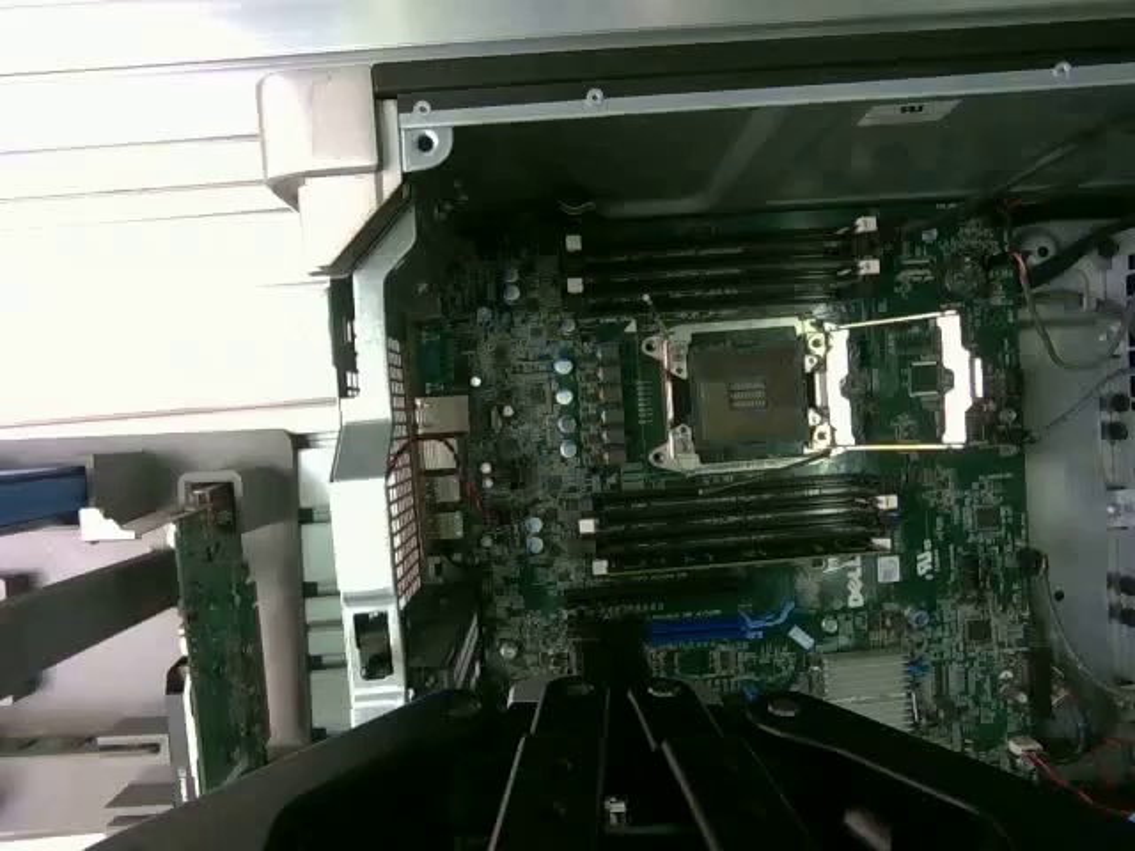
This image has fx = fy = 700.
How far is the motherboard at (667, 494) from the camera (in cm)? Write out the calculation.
Real span ≈ 30.2 cm
Edge pixels: (430, 503), (1023, 483)
Span in pixels = √((1023 − 430)² + (503 − 483)²) = 593 px
Distance from the camera = focal length × real span ÷ span in pixels = 700 × 30.2 ÷ 593 = 35.6 cm
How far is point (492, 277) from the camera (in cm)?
34.8
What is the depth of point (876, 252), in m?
0.337
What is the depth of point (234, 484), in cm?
32.5
